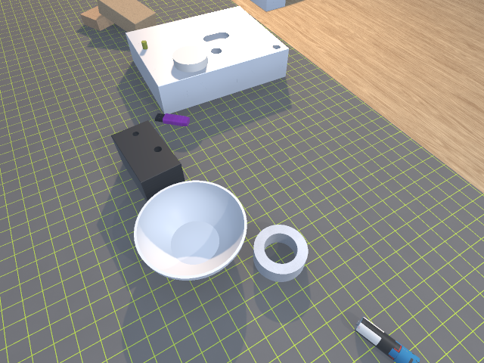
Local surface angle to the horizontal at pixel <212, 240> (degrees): 0
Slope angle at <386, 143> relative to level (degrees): 0
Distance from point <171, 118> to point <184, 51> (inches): 4
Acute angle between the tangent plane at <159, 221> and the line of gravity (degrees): 42
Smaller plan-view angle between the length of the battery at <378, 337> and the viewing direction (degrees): 50
